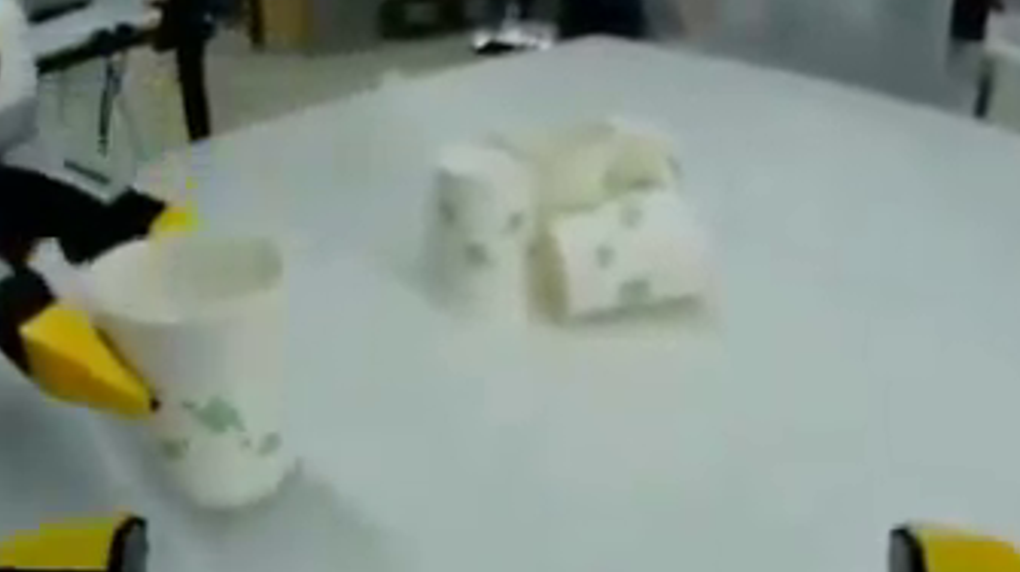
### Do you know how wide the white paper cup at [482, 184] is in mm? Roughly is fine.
approx. 57 millimetres

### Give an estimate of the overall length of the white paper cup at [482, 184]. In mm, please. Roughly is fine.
approx. 93 millimetres

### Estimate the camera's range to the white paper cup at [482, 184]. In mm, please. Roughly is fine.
approx. 333 millimetres

